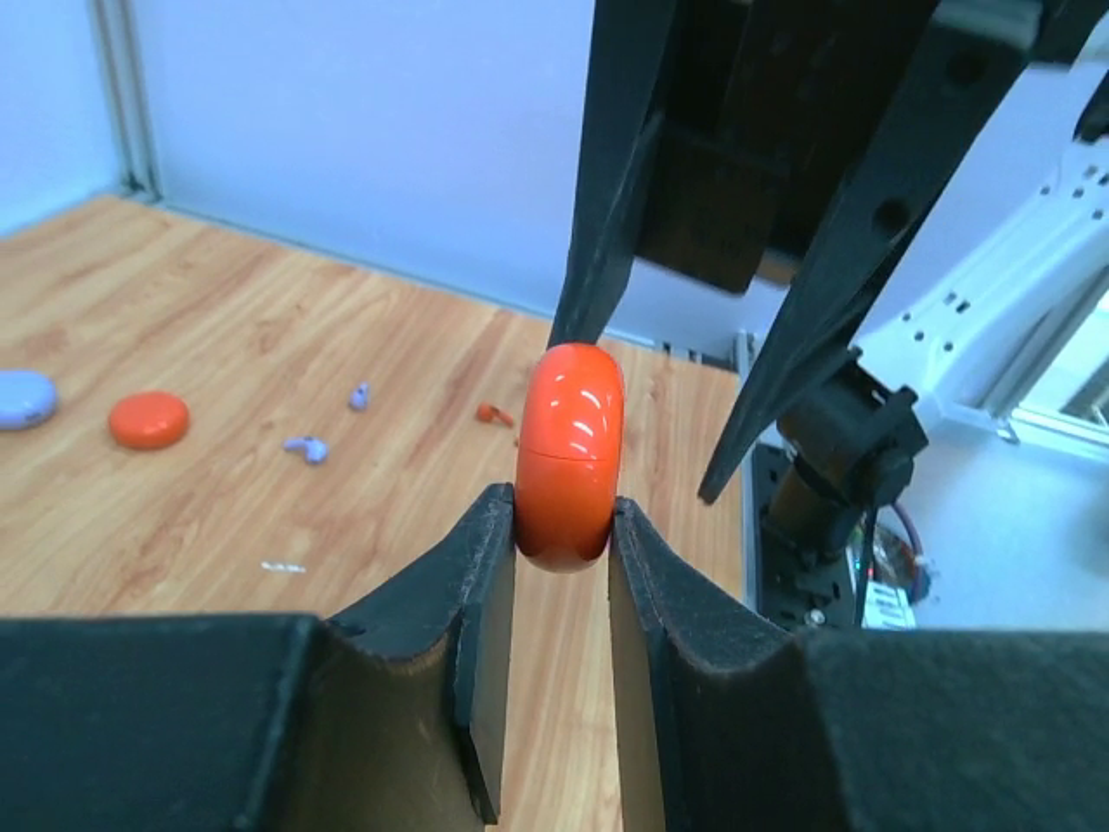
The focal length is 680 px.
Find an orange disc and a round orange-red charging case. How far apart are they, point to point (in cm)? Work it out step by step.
Orange disc: at (144, 420), depth ≈ 45.7 cm
Round orange-red charging case: at (572, 429), depth ≈ 12.5 cm
Difference across the image ≈ 28.8 cm
Depth difference = 45.7 - 12.5 = 33.2 cm
Total distance = sqrt(difference across the image^2 + depth difference^2) = sqrt(28.8^2 + 33.2^2) = 44.0 cm
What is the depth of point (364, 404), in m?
0.543
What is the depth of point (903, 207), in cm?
15.6
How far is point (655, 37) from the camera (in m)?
0.160
